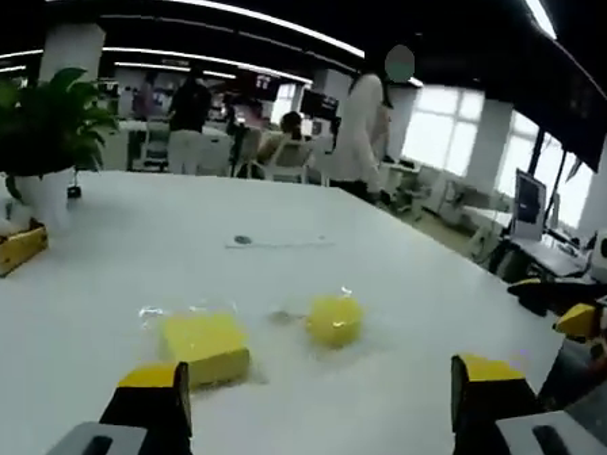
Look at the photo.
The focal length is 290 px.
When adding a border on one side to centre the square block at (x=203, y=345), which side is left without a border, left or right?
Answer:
right
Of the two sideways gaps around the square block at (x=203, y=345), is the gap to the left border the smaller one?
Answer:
yes
